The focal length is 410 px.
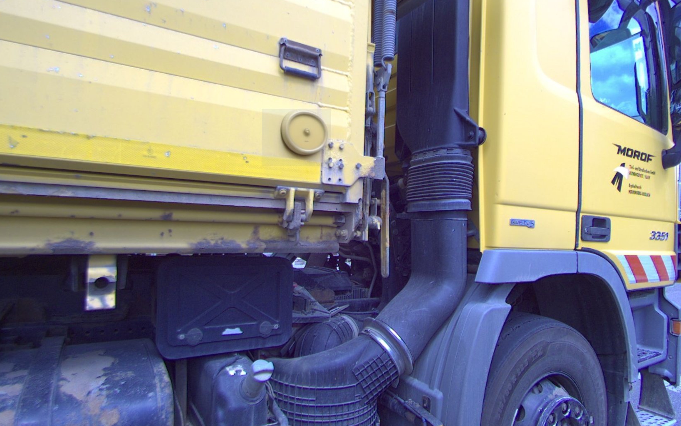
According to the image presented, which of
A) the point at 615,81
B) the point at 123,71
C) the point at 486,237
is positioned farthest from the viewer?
the point at 615,81

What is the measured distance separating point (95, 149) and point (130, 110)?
156mm

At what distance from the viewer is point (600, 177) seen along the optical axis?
1.99 metres

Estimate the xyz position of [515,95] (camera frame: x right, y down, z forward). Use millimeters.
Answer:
(724, -463, 1705)

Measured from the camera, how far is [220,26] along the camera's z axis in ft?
3.60

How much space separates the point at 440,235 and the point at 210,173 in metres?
0.89

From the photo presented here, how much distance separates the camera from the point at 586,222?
1989mm

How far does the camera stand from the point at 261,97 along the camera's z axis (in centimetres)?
111

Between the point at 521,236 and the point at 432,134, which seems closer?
the point at 521,236

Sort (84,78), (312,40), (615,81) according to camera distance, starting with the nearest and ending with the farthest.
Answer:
1. (312,40)
2. (84,78)
3. (615,81)

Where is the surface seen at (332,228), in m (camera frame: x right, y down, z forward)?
(-0.05, 0.10, 2.78)

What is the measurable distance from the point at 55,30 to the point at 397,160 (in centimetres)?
143

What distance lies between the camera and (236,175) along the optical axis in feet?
4.60

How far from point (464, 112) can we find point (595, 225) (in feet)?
2.89

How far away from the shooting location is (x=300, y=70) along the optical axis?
1.07 meters

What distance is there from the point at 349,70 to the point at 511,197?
2.72ft

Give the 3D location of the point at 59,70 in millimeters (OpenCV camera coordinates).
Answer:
(-752, -366, 1099)

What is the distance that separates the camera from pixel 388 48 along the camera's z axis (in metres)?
1.16

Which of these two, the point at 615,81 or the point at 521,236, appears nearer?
the point at 521,236

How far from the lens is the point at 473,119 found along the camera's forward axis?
5.35 ft

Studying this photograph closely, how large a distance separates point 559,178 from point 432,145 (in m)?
0.56

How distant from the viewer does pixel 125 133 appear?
1231 millimetres

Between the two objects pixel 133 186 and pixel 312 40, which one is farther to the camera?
pixel 133 186
